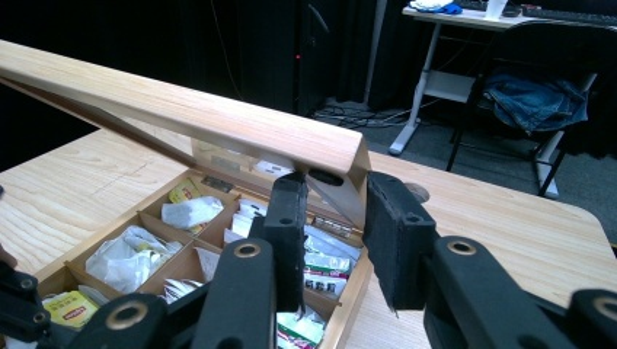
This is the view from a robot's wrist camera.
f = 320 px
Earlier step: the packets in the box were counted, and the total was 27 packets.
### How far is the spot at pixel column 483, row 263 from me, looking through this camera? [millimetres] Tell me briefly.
About 63 mm.

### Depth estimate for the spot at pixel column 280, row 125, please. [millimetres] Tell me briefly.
I'd say 93 mm.

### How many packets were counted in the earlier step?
27 packets

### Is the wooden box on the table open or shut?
The box is partly open, with its lid raised at an angle.

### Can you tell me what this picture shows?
A robot gripper with black jaws is at a wooden box divided into compartments of small packets on a light wood table, with a desk and a chair in the background.

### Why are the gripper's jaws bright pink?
They aren't pink; they're black.

